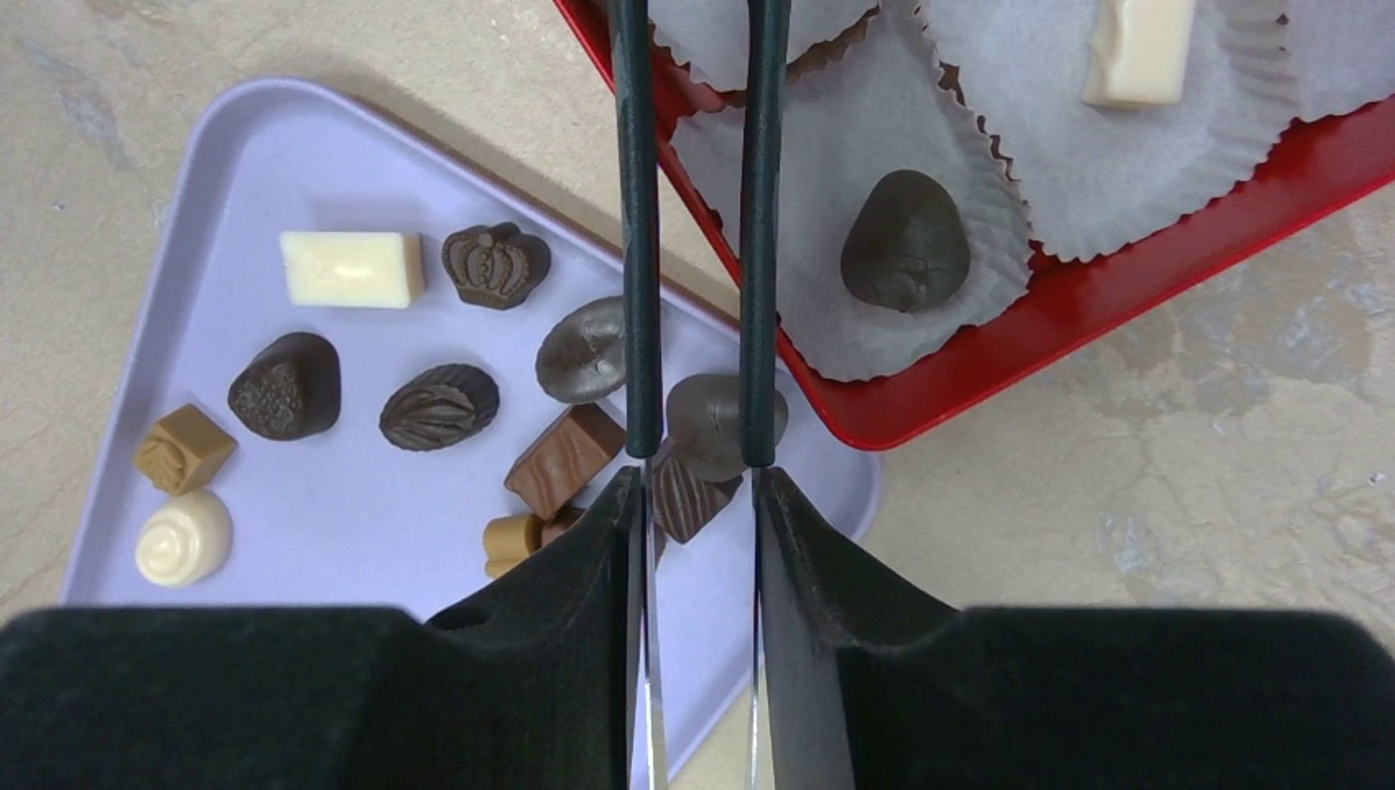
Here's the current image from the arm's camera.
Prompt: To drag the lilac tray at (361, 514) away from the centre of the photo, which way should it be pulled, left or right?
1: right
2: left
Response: 2

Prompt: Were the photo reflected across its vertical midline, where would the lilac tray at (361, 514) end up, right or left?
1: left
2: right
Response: 2

